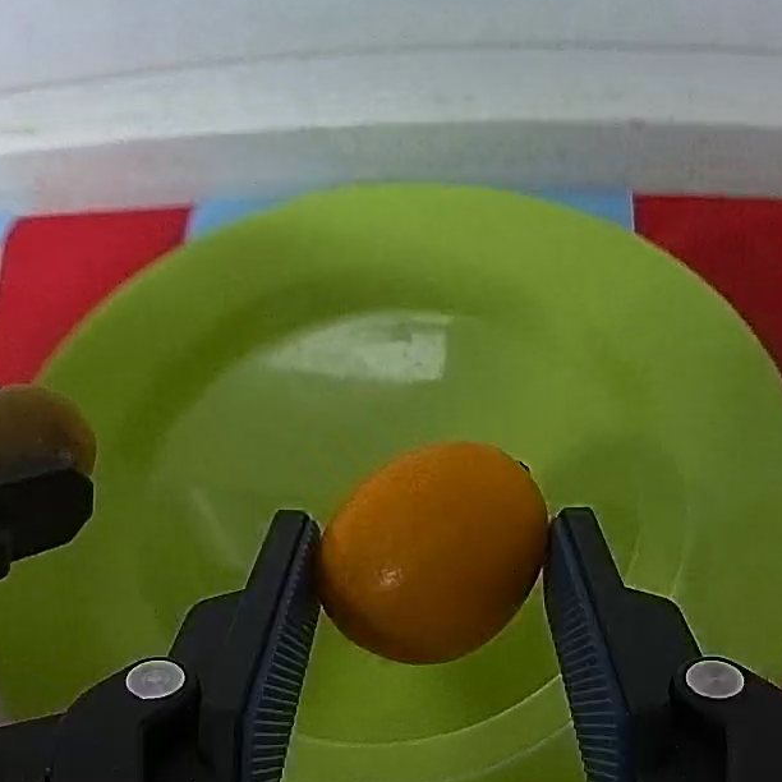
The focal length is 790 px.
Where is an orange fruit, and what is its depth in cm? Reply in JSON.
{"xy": [435, 552], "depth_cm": 10.3}
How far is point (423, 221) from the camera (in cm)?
25.3
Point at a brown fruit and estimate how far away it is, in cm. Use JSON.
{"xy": [26, 427], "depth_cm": 14.4}
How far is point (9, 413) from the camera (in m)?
0.14
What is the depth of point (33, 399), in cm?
14.8
